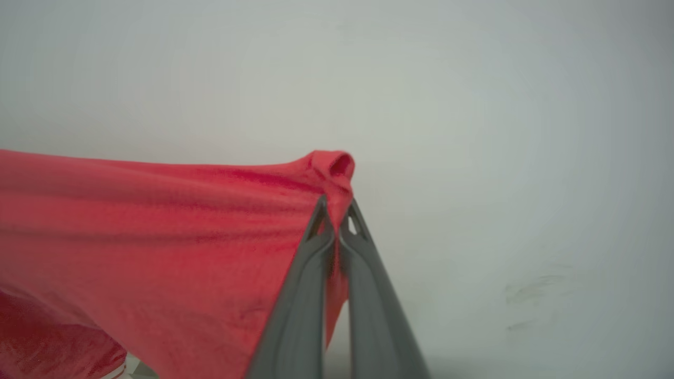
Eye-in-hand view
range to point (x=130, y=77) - 26.5cm
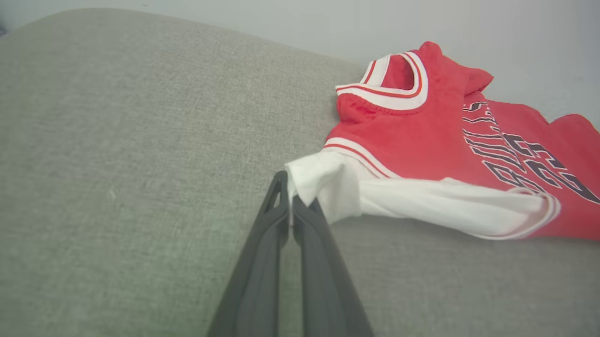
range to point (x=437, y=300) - 12.5cm
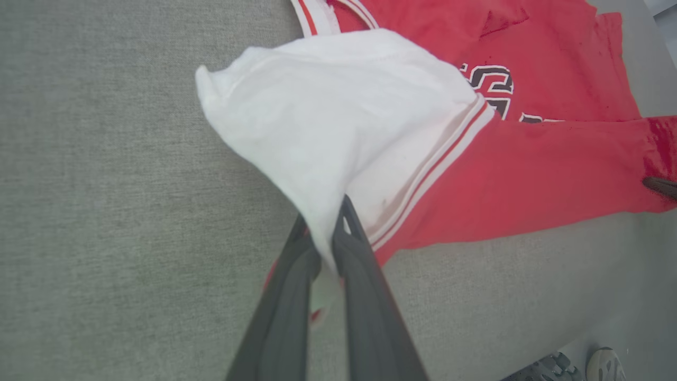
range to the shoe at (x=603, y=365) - 68.7cm
